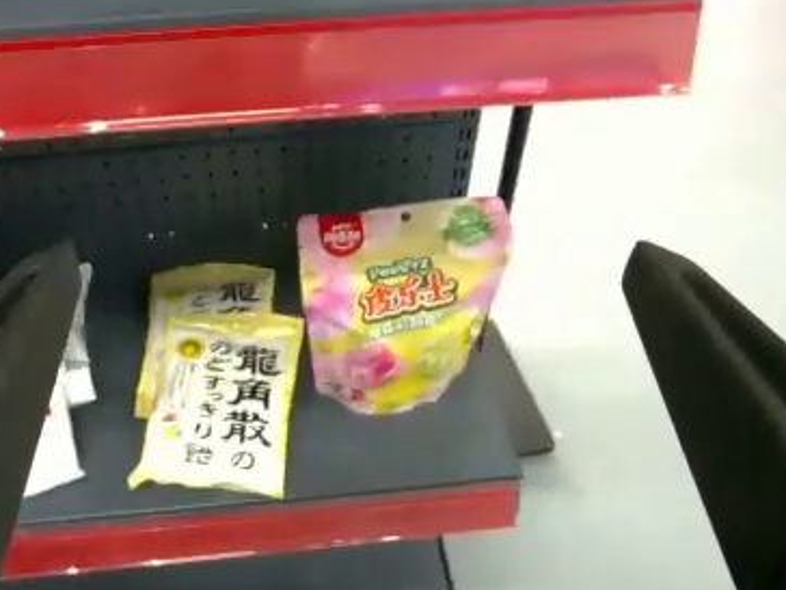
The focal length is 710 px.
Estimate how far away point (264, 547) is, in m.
0.603
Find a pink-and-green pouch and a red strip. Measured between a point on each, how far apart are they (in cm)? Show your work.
Pink-and-green pouch: pixel (404, 303), depth ≈ 58.1 cm
Red strip: pixel (251, 78), depth ≈ 30.1 cm
Difference across the image ≈ 14.6 cm
Depth difference = 58.1 - 30.1 = 28.0 cm
Straight-line distance = √(difference across the image² + depth difference²) = √(14.6² + 28.0²) = 31.6 cm
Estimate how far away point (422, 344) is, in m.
0.611
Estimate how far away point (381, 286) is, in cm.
57.1
